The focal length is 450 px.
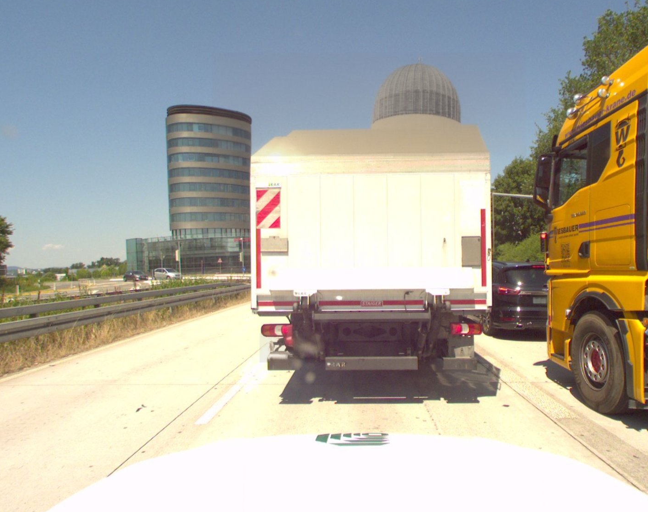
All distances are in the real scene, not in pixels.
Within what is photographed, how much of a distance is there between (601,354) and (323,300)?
2898 millimetres

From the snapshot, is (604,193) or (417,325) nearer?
(604,193)

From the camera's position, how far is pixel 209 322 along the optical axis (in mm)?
12765

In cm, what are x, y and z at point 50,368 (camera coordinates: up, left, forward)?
(-175, 427, 718)

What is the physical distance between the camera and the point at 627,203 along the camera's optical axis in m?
4.05

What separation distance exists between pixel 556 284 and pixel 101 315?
9274mm

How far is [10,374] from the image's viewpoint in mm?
6863

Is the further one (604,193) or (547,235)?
(547,235)

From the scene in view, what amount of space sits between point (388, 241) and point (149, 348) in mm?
5949

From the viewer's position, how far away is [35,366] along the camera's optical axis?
7.33 meters

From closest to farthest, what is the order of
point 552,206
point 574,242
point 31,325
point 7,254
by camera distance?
point 574,242 < point 552,206 < point 31,325 < point 7,254

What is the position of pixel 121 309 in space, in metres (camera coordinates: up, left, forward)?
(-1.29, 4.85, 10.98)

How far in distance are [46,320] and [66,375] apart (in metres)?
2.22

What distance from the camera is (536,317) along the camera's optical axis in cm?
577

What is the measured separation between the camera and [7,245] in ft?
203

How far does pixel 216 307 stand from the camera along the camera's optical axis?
16.7 meters

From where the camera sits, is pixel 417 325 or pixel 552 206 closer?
pixel 552 206

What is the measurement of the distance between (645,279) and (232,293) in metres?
17.0

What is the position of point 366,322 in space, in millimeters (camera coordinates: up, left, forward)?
(-759, -497, 5081)

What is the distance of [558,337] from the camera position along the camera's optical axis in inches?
224

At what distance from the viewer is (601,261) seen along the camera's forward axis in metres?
4.47

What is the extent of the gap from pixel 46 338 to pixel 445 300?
26.3ft

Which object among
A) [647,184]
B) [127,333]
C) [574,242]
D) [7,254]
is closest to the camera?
[647,184]
